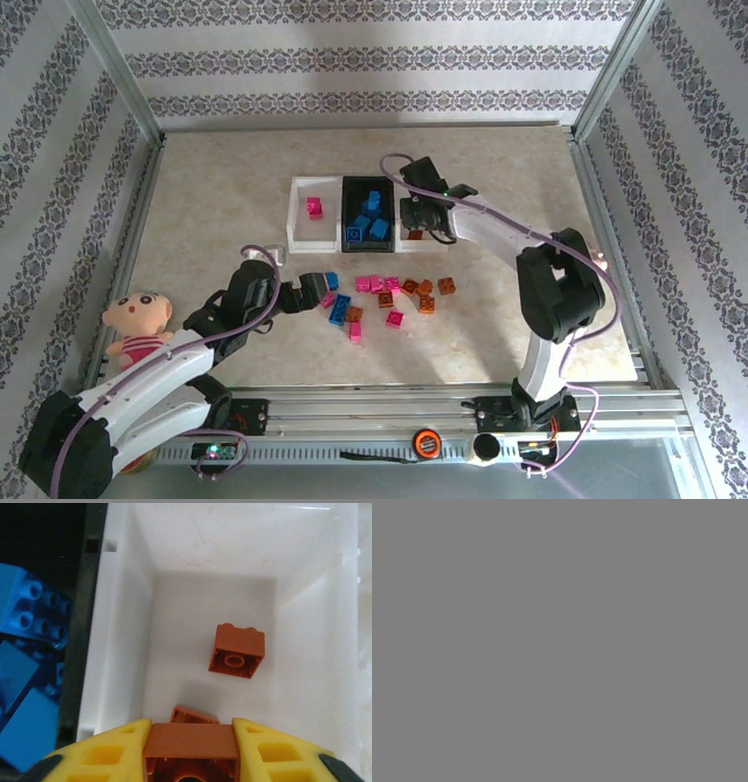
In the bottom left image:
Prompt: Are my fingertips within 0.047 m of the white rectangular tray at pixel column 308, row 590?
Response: no

